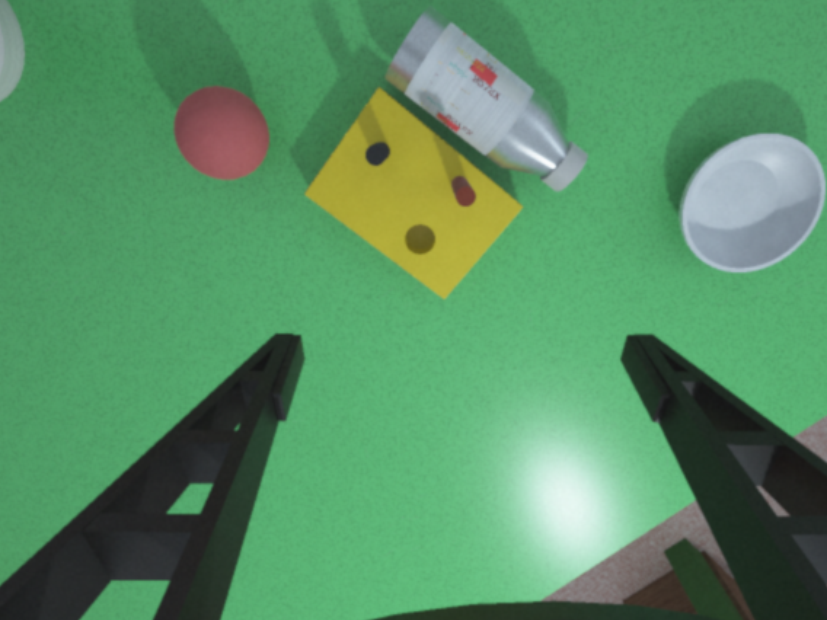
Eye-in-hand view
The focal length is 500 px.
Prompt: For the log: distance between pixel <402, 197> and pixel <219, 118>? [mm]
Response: 122 mm

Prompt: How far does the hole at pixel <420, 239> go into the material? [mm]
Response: 15 mm

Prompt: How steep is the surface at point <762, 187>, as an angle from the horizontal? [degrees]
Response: 0°

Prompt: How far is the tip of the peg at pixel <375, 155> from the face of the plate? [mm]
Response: 39 mm

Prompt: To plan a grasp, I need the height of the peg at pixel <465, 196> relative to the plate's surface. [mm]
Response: 57 mm

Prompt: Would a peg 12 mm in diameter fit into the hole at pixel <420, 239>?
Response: yes

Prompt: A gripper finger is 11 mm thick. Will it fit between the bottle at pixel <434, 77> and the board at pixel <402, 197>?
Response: no

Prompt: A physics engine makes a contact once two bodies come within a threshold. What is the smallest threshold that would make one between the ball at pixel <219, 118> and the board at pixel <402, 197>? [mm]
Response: 33 mm

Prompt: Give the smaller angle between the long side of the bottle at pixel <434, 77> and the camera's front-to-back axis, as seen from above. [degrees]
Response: 58°

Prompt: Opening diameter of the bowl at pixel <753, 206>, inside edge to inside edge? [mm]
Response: 87 mm

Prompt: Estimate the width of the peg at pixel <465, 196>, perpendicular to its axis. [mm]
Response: 11 mm

